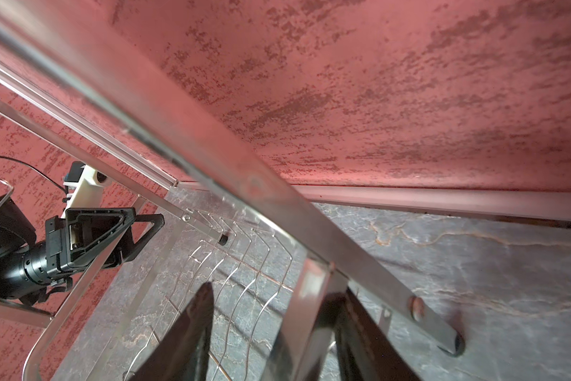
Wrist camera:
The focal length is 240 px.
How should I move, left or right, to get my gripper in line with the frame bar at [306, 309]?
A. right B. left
A
